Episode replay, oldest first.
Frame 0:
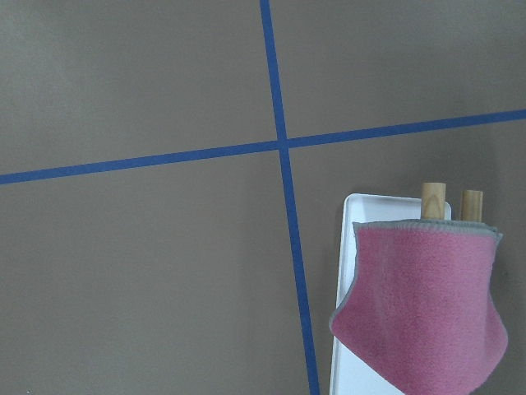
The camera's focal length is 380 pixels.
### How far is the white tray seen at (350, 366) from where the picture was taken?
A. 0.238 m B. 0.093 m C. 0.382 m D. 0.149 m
C

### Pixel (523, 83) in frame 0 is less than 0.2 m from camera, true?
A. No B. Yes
A

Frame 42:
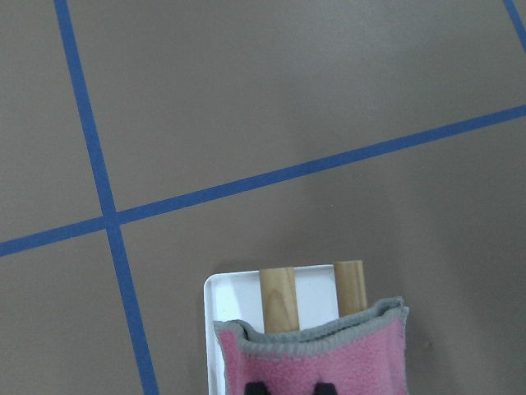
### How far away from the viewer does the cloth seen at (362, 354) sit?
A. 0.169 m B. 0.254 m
A

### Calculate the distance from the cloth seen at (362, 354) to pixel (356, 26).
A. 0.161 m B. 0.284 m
B

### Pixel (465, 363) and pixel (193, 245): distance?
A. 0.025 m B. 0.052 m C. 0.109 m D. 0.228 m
D

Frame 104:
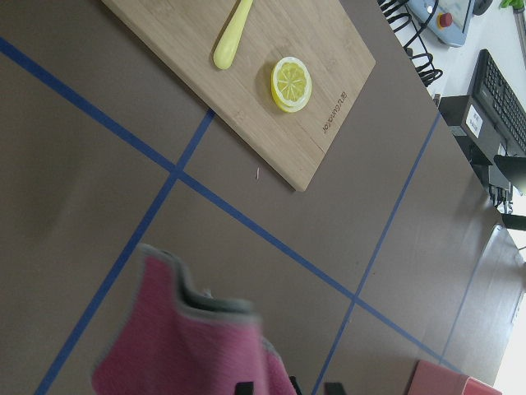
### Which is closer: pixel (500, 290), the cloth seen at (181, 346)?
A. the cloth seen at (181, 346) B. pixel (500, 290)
A

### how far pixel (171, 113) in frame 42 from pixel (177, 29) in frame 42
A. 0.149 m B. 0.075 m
B

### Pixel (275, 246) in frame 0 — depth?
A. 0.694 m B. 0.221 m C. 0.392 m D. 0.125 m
C

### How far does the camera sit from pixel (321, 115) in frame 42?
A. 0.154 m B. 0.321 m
B

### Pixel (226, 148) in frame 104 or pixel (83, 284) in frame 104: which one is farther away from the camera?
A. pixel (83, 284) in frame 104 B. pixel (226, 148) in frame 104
B

